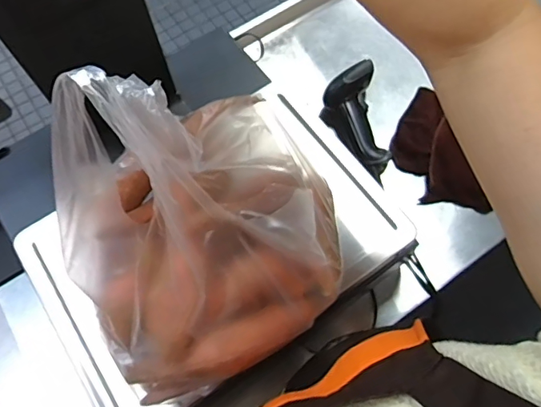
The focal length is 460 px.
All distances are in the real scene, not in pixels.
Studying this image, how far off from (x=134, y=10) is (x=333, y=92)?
34.3 cm

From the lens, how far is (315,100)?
2.573 feet

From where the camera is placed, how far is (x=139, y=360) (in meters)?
0.356

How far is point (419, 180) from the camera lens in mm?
704

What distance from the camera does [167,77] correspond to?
0.570 meters

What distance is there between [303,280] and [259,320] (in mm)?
49

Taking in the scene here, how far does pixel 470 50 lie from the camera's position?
278 millimetres

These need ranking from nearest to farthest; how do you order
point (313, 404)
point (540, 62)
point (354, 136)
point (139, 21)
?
point (540, 62) → point (313, 404) → point (139, 21) → point (354, 136)

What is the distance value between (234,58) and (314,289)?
45.4 cm

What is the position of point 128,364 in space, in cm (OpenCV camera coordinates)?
(-11.1, 12.6, 36.0)

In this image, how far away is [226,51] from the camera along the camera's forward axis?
708 millimetres

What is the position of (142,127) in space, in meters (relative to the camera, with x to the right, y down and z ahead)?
(-0.070, -0.041, 0.252)

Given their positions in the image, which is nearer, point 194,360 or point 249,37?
point 194,360

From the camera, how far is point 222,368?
37.3 centimetres

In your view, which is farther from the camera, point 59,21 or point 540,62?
point 59,21

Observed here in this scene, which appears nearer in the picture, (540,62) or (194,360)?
(540,62)

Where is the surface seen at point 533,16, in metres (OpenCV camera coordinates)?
(0.151, -0.107, 0.264)

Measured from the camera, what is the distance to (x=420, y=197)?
68.1 cm

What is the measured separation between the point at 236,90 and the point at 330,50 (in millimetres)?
202

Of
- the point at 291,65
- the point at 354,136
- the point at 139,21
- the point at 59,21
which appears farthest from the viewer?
the point at 291,65

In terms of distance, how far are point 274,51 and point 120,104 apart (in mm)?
614

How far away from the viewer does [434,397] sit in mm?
270

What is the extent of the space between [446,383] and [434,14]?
221 millimetres
